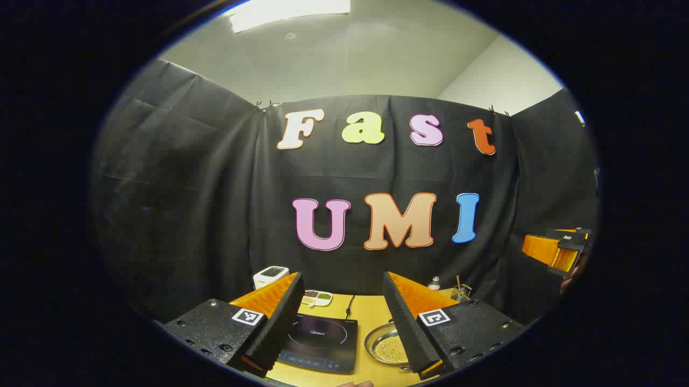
1. Estimate how far from the lens the divided snack dish at <316, 298> is. Use inches. Tell me briefly.
Looking through the camera, the divided snack dish at <316, 298> is about 27.0 inches away.
2. what depth is the spot at pixel <300, 191> at
Use inches. Tell me briefly.
The estimated depth of the spot at pixel <300, 191> from the camera is 32.8 inches.
3. How far does the spot at pixel <206, 152> lie from the point of view of this shot? Use inches. Tell me briefly.
In this image, the depth of the spot at pixel <206, 152> is roughly 24.3 inches.
4. I'm checking: the spot at pixel <300, 179> further than 10 inches from the camera?
yes
5. Estimate how far from the lens the spot at pixel <315, 128> is. Use inches. Tell me briefly.
The range from the camera to the spot at pixel <315, 128> is 34.1 inches.
